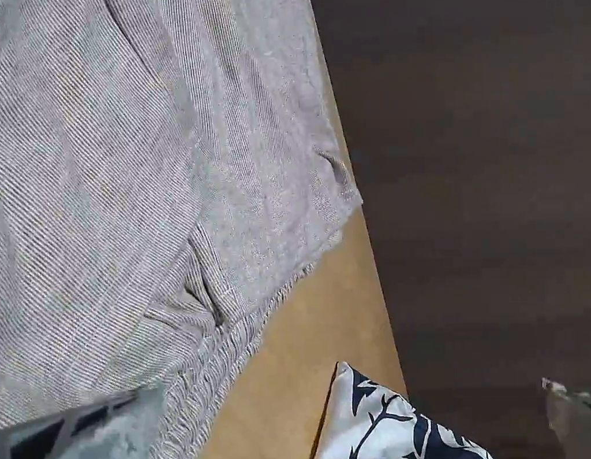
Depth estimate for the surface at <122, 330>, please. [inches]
8.9 in
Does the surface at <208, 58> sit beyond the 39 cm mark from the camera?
no
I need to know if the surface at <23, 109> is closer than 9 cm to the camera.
no
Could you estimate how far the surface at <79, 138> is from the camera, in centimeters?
22.3 cm
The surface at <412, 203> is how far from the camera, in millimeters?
1058 mm
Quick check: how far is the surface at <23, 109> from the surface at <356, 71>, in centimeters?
84.3 cm
